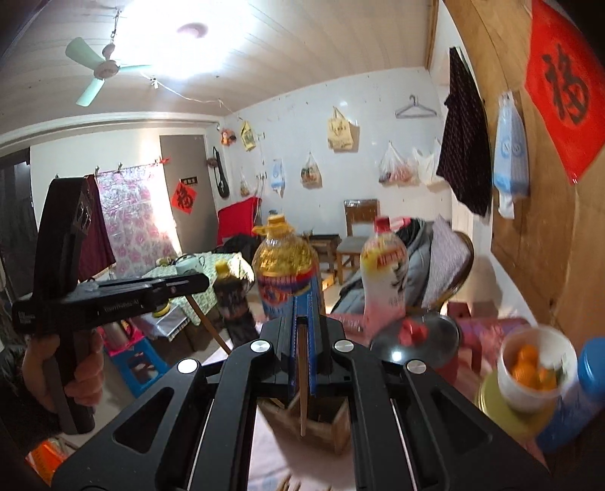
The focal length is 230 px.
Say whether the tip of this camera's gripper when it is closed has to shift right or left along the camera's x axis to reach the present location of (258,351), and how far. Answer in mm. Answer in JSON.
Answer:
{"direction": "left", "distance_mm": 18}

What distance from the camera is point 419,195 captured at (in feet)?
7.022

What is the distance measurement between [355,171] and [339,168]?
0.602 ft

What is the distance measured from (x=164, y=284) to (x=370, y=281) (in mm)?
391

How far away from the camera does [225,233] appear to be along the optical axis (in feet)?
9.450

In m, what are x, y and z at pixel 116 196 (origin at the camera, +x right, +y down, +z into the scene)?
(-1.909, -0.462, 1.772)

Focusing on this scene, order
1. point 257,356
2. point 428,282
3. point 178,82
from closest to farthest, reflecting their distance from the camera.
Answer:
1. point 257,356
2. point 428,282
3. point 178,82

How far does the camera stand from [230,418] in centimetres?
4.8

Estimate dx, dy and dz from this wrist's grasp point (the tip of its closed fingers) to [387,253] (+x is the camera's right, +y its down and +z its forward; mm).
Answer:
(162, -14, 300)

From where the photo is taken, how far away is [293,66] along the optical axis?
1690 mm

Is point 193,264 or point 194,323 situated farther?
point 193,264

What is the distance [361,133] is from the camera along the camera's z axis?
7.160 feet

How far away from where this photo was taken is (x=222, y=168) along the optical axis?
118.24 inches

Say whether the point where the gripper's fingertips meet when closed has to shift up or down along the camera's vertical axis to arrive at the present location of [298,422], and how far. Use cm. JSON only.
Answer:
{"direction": "down", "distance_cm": 22.0}

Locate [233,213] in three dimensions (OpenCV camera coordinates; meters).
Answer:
(-0.916, -0.359, 2.923)

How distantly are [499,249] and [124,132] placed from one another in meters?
3.260

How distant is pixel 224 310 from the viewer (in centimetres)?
50.9

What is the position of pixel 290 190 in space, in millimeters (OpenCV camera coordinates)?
(-155, -611, 2742)

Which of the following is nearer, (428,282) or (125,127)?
(428,282)

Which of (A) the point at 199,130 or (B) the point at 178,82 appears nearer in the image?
(B) the point at 178,82

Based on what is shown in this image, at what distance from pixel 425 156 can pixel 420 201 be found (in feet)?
1.536

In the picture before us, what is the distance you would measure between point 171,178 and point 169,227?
1.976 feet

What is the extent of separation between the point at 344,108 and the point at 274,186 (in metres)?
1.252

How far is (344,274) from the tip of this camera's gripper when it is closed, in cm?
237.3

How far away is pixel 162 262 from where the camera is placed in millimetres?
2155

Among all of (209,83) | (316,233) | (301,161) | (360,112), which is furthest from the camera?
(316,233)

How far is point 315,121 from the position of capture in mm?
2335
